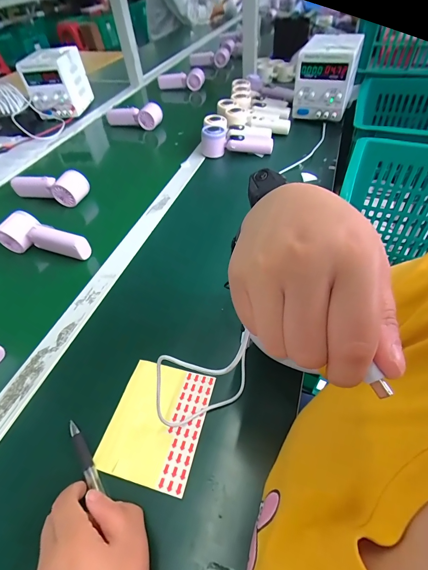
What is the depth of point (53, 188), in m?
0.60
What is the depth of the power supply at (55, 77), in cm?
94.7
